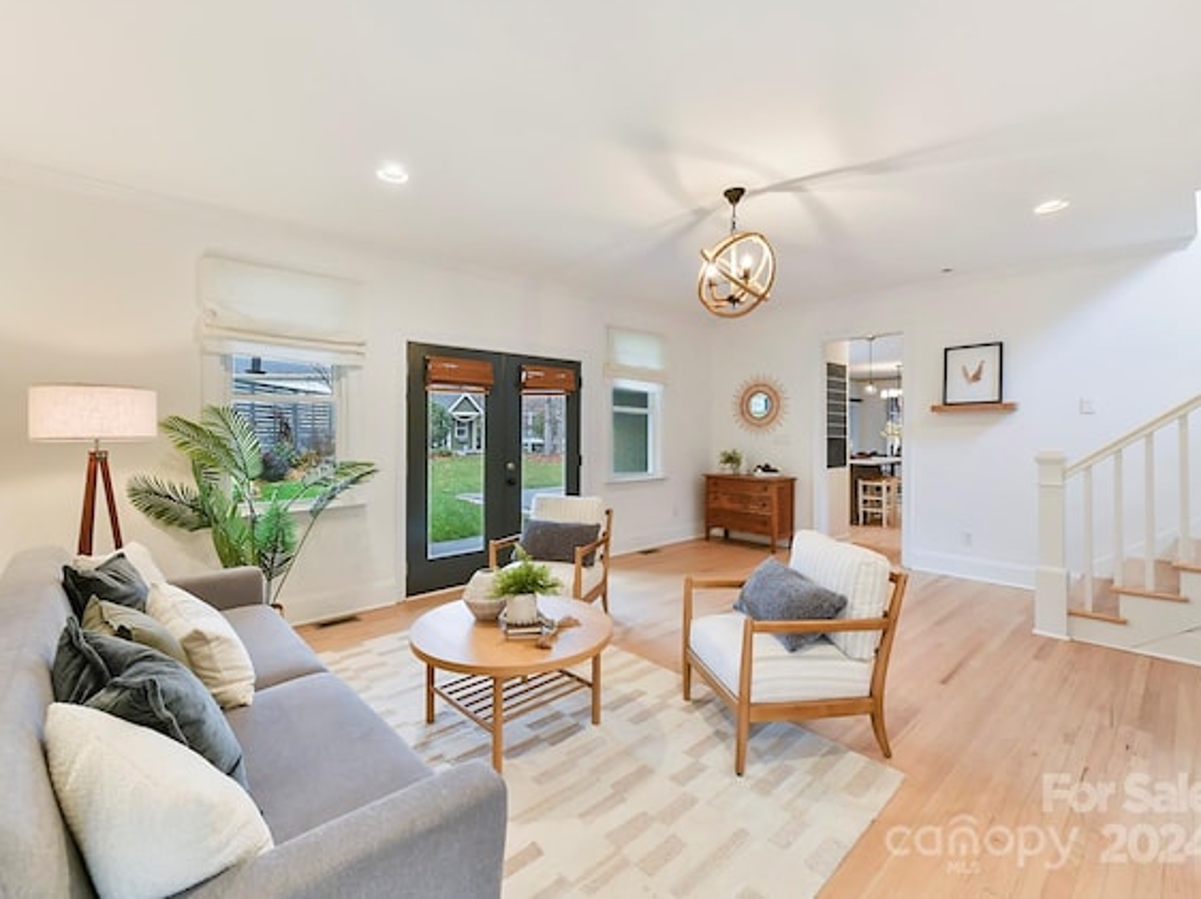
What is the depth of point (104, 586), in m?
1.742
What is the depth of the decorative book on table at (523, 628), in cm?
225.2
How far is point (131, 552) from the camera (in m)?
2.162
